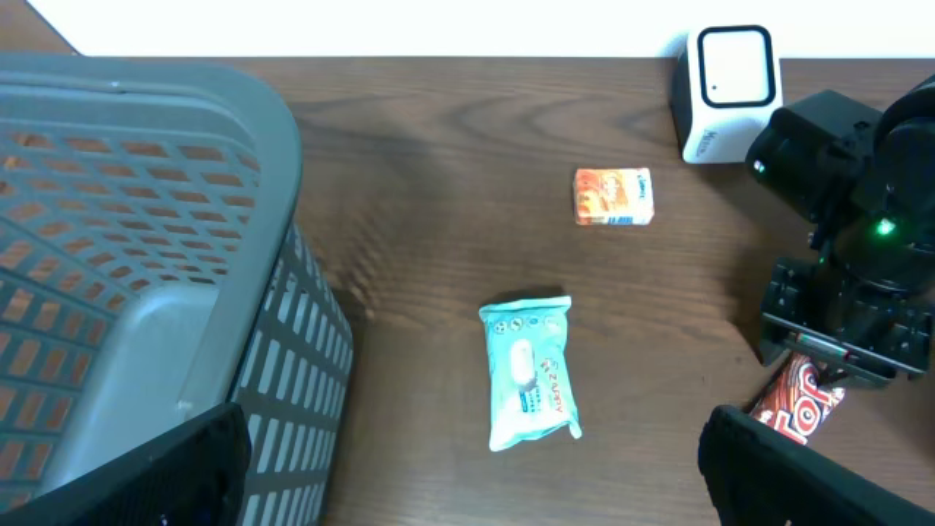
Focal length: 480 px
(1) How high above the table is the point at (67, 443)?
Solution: 2.9 centimeters
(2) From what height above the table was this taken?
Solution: 44.3 centimeters
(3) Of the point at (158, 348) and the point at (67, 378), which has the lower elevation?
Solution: the point at (158, 348)
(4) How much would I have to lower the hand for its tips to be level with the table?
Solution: 34.3 centimeters
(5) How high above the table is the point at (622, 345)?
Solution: 0.0 centimeters
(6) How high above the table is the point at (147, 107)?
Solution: 27.1 centimeters
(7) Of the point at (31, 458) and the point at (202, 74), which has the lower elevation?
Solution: the point at (31, 458)
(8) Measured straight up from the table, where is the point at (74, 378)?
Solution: 5.0 centimeters
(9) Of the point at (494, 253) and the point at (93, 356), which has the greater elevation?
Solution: the point at (93, 356)
